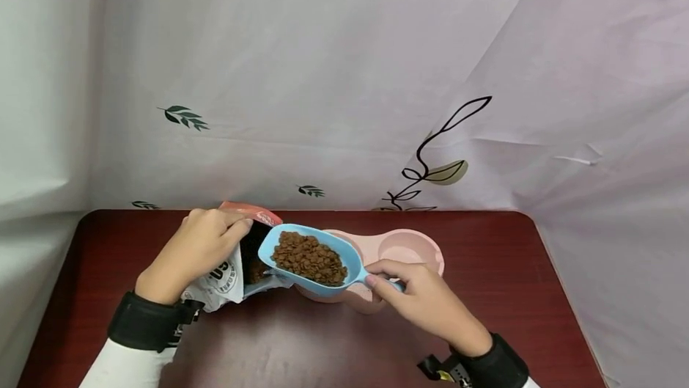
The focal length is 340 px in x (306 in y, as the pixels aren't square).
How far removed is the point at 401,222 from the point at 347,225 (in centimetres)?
13.4

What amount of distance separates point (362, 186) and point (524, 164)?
0.294 m

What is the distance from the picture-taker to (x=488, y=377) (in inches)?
14.29

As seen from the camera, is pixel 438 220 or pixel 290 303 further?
pixel 438 220

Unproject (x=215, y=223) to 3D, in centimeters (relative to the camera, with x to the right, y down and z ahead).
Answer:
(-14.9, 3.7, 37.9)

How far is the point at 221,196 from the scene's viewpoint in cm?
66.3

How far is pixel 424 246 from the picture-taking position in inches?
26.45

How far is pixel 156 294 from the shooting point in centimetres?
33.3

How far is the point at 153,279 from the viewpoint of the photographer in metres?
0.339

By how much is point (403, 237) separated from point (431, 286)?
28.8 cm

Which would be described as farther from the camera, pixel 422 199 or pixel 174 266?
pixel 422 199

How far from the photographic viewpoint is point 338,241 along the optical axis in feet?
1.500

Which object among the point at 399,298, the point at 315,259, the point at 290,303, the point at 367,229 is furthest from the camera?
the point at 367,229

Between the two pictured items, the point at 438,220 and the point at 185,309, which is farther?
the point at 438,220

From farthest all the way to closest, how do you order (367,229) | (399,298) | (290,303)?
(367,229) > (290,303) > (399,298)

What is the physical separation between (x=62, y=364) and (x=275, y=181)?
477 mm

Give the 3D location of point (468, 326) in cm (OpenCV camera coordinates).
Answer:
(13.5, 16.0, 37.4)

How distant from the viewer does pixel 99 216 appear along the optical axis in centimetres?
64.3

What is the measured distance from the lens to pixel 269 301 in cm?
60.2

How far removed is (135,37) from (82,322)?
0.516 meters

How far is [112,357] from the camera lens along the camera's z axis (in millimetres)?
303

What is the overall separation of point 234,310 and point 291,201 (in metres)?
0.260

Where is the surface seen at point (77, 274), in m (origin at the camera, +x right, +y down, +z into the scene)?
(-0.493, 0.164, 0.570)
